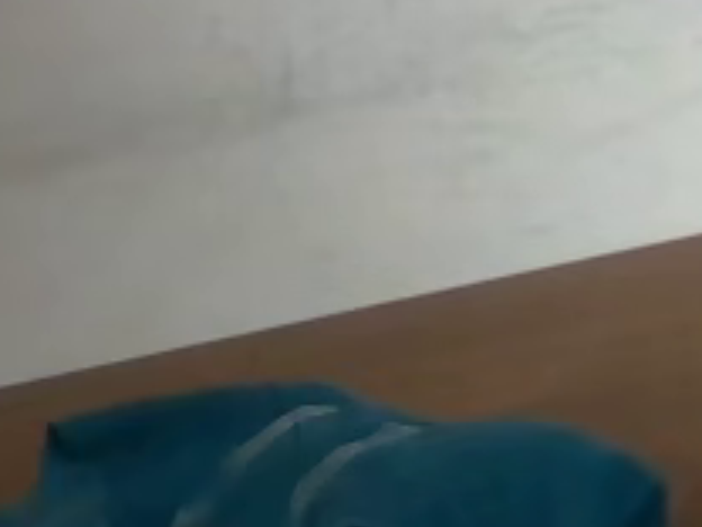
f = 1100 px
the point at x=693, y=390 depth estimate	0.457 m
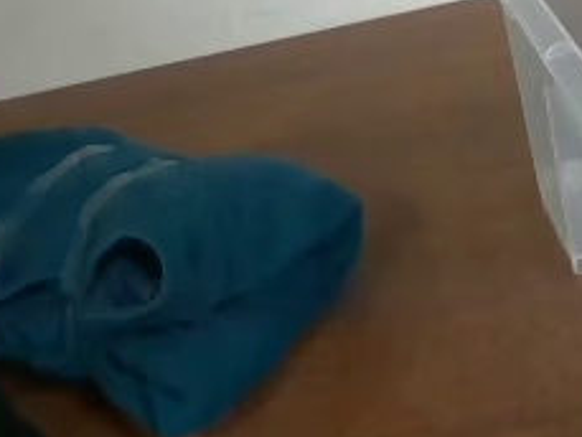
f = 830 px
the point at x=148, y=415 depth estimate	0.323 m
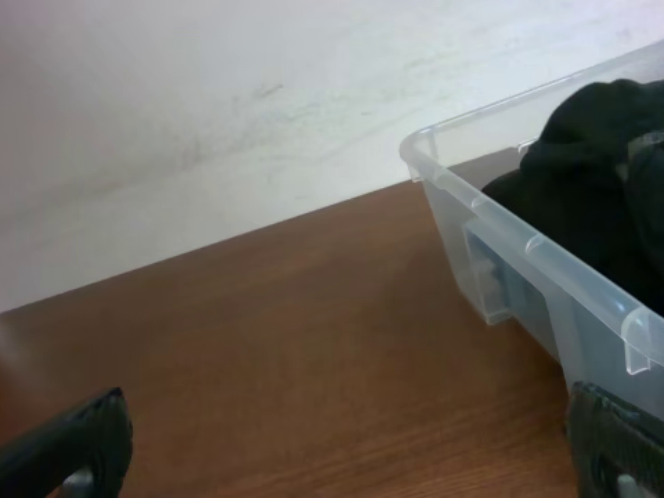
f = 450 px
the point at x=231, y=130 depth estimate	0.578 m
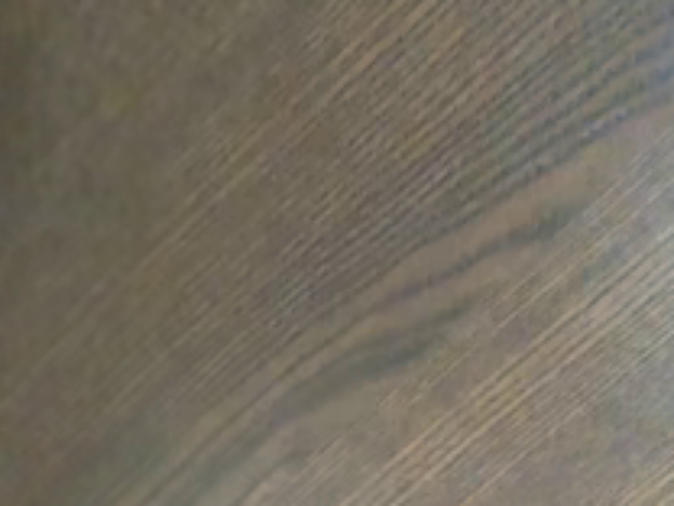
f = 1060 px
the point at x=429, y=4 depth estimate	0.267 m
